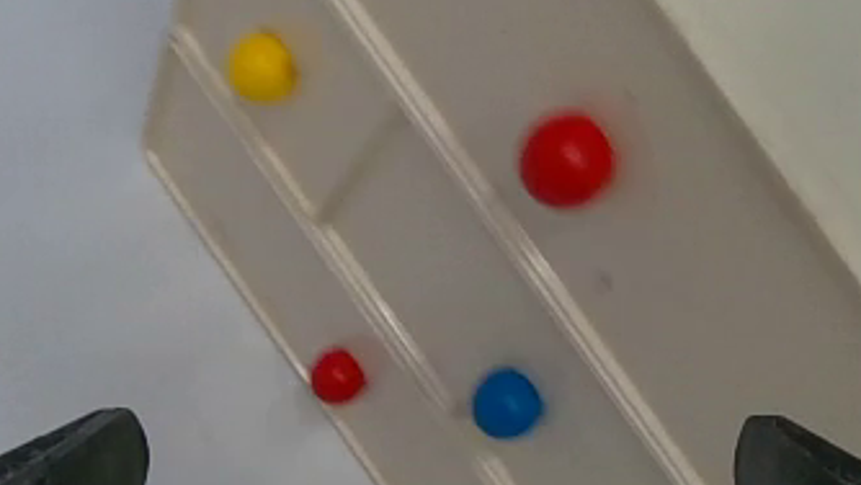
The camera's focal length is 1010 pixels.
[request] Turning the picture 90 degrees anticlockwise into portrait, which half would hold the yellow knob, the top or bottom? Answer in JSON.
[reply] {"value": "bottom"}
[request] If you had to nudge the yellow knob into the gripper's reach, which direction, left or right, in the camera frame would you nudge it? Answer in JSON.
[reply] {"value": "right"}
